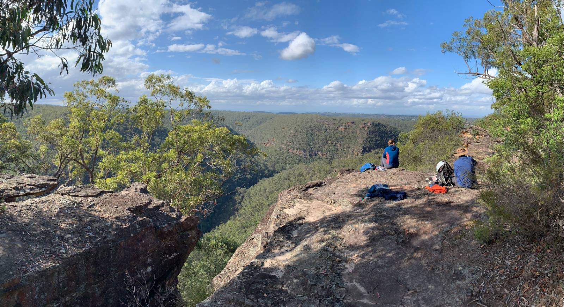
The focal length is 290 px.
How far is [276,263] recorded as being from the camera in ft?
19.8

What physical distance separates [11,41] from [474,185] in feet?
29.1

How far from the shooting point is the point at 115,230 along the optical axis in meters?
5.59

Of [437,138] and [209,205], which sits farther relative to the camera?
[437,138]

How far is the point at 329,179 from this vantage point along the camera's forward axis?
468 inches

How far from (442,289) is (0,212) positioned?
24.8ft

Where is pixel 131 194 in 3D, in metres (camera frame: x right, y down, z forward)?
(-3.77, 1.02, 7.31)

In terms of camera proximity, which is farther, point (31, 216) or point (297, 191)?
point (297, 191)

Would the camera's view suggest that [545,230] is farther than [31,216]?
No

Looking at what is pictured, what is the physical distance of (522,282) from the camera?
12.2 feet

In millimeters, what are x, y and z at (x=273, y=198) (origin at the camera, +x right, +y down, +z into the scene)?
(-1485, 8059, 52344)

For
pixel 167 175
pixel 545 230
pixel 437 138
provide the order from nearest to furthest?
pixel 545 230 → pixel 167 175 → pixel 437 138

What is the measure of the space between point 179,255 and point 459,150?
16.5m

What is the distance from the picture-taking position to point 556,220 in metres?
3.83

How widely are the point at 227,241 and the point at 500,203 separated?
15.9 m

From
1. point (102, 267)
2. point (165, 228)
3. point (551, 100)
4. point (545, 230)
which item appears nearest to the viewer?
point (545, 230)

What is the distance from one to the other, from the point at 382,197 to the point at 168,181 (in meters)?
9.55

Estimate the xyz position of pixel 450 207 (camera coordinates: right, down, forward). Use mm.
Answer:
(3695, 1185, 6395)

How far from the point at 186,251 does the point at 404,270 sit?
15.7 ft

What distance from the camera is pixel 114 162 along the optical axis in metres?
13.8

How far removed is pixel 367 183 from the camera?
973 cm

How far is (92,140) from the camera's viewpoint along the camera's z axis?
1514 cm

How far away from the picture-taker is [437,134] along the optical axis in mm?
26266
